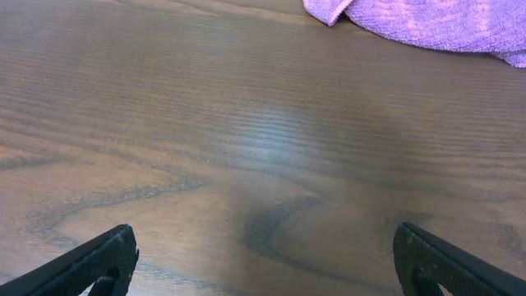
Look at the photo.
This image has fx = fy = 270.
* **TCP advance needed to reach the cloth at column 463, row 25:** 201mm
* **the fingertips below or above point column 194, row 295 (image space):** above
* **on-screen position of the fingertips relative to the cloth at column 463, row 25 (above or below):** below
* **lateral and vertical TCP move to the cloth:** 188mm to the right, 72mm up
